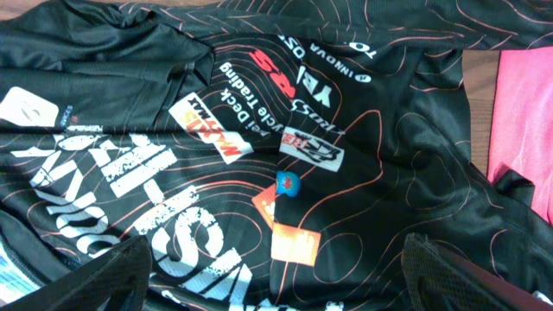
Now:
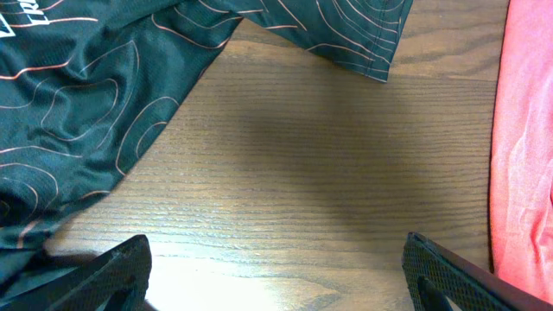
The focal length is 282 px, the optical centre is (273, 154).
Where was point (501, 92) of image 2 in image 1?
[498, 111]
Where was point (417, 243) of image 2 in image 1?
on the gripper
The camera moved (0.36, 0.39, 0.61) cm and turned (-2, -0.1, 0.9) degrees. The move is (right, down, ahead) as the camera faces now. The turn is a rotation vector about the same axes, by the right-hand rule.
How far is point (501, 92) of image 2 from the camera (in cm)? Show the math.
Same point in image 1: (498, 111)
Lens distortion: small
With the camera's turn undone = (498, 111) rotated by (2, 0.1, -0.9) degrees = (499, 97)
Parallax in y = 97 - 92 = 5 px, too small to triangulate
Depth by eye ~ 25.0 cm
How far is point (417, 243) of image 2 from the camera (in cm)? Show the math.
Same point in image 1: it moves with the camera, so can't triangulate
Depth by eye ~ 8.7 cm
